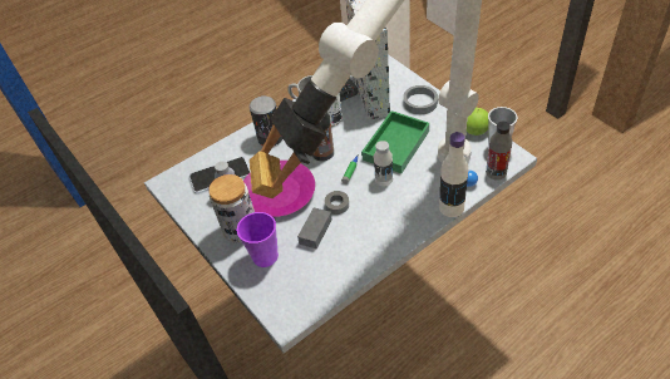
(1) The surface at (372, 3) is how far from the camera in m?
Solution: Approximately 0.98 m
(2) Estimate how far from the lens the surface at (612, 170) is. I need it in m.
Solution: Approximately 2.52 m
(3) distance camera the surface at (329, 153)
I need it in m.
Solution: Approximately 1.60 m
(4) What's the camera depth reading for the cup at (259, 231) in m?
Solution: Approximately 1.41 m
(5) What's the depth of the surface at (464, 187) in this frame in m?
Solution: Approximately 1.39 m
